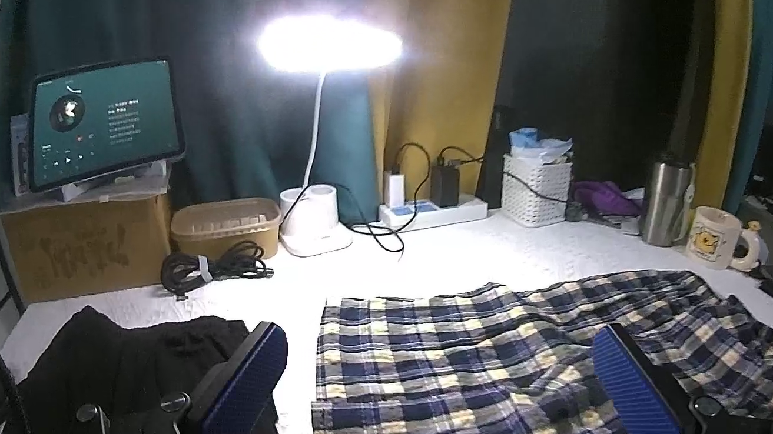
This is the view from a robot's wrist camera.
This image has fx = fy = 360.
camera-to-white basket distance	61cm
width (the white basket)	12cm
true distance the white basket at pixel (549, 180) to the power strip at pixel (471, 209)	15cm
